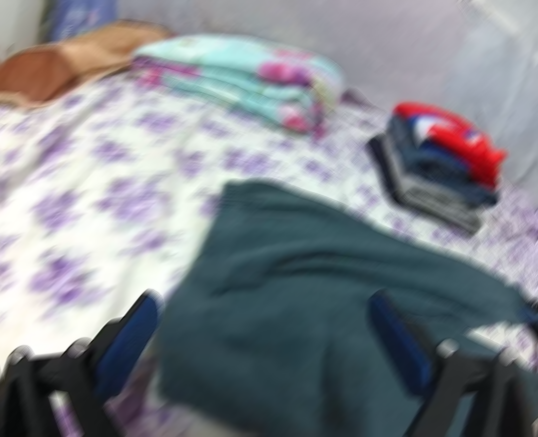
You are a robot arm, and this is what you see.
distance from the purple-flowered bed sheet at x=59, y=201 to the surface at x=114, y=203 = 6 cm.
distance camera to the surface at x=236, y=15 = 63 cm.
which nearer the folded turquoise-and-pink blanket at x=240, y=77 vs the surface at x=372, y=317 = The surface at x=372, y=317.
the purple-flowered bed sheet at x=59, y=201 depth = 17 cm.
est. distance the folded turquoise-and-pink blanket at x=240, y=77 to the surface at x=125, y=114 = 22 cm.
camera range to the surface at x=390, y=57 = 62 cm.
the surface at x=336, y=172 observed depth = 36 cm.
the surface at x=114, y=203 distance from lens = 19 cm.
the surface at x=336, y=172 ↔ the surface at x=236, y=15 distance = 68 cm.
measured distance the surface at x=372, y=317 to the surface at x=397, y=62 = 83 cm.
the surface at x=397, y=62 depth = 62 cm.
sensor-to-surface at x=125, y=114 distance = 30 cm.
